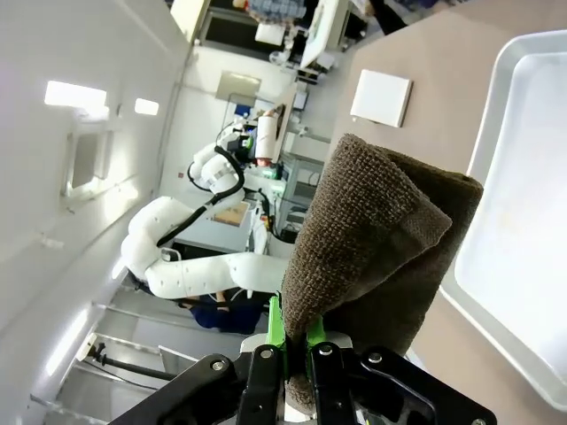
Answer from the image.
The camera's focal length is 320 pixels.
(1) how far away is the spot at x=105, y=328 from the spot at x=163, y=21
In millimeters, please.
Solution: 4083
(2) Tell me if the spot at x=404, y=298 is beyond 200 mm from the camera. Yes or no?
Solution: No
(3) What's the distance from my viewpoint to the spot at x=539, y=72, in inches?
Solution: 10.8
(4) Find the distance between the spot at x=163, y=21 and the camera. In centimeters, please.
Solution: 365.0
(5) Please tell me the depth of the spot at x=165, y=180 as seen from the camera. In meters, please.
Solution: 5.599
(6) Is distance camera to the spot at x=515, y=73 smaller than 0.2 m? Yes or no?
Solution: No
